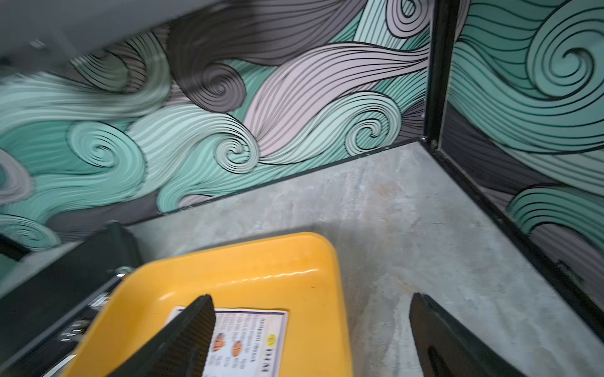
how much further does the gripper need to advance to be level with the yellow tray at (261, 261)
197mm
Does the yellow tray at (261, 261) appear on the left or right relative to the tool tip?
left
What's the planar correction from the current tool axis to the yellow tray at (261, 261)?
76mm left, then 169mm down
